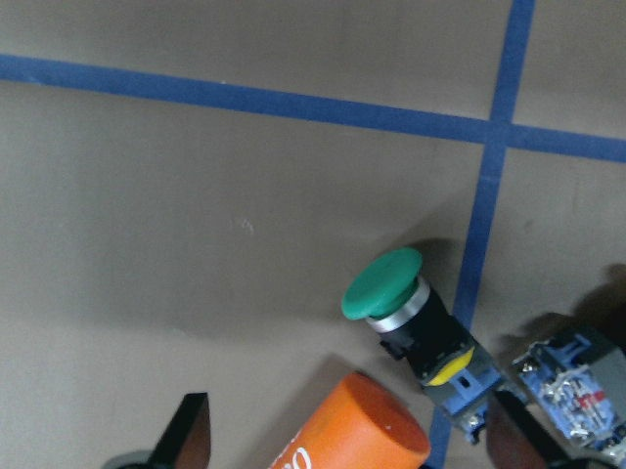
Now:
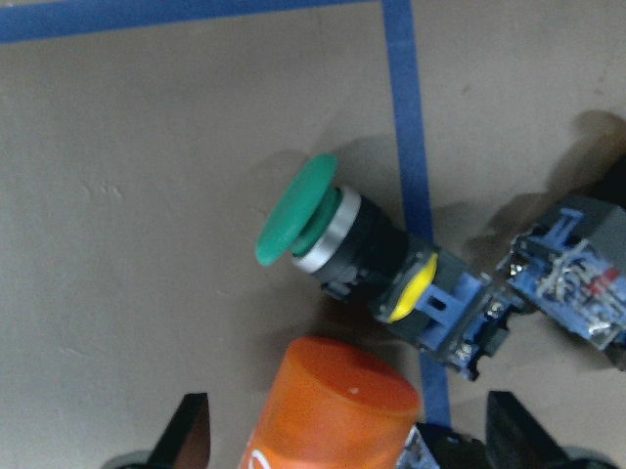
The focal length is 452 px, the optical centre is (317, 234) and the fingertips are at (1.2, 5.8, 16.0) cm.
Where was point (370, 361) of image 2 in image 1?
[402, 407]
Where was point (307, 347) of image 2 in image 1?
[357, 382]
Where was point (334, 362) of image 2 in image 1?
[375, 400]
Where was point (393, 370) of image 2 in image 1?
[414, 419]
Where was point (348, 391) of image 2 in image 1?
[382, 426]
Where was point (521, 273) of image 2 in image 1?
[531, 373]
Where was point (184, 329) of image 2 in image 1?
[265, 340]
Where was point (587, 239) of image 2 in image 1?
[588, 365]
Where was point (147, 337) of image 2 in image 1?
[236, 337]
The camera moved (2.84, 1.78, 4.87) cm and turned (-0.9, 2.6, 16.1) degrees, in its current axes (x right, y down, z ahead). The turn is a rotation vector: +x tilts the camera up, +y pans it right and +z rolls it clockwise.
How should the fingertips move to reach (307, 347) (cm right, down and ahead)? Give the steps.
Same point in image 1: (357, 382)
Lens distortion: small
Without the rotation = (357, 382) rotated by (0.9, -2.6, -16.1) degrees = (375, 360)
Parallax in x = 375 - 307 = 68 px
Pixels from centre = 375 - 317 = 58 px
Depth = (focal length * move right - pixels from centre * move ahead) / parallax = (452 * 2.84 - 58 * 4.87) / 68 = (1283.68 - 282.46) / 68 = 1001.22 / 68 = 14.7 cm
Right of the camera = (x - centre x) * depth / focal length = (307 - 317) * 14.7 / 452 = -0.3 cm
Down from the camera = (y - centre y) * depth / focal length = (347 - 234) * 14.7 / 452 = 3.7 cm
From the fingertips = (right, down, depth) - fingertips = (-0.3, 3.7, 14.7) - (1.2, 5.8, 16.0) = (-1.5, -2.1, -1.3) cm
Would closing now pinch that exact spot? no
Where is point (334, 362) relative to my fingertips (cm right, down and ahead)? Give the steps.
Same point in image 1: (375, 400)
Lens distortion: small
Without the rotation = (375, 400) rotated by (0.9, -2.6, -16.1) degrees = (396, 372)
Parallax in x = 396 - 334 = 62 px
Pixels from centre = 396 - 317 = 79 px
Depth = (focal length * move right - pixels from centre * move ahead) / parallax = (452 * 2.84 - 79 * 4.87) / 62 = (1283.68 - 384.73) / 62 = 898.95 / 62 = 14.5 cm
Right of the camera = (x - centre x) * depth / focal length = (334 - 317) * 14.5 / 452 = 0.5 cm
Down from the camera = (y - centre y) * depth / focal length = (362 - 234) * 14.5 / 452 = 4.1 cm
From the fingertips = (right, down, depth) - fingertips = (0.5, 4.1, 14.5) - (1.2, 5.8, 16.0) = (-0.7, -1.7, -1.5) cm
Would closing now pinch that exact spot? no
